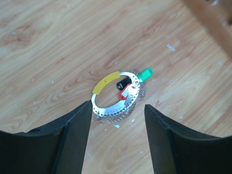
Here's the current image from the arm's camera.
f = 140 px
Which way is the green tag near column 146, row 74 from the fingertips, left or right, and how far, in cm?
right: 7 cm
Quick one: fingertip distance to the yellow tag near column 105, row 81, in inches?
8 in
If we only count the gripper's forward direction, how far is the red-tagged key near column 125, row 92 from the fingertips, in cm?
13 cm
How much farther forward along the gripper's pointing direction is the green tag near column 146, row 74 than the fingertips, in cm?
18 cm
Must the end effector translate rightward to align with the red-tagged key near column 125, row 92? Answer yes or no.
yes
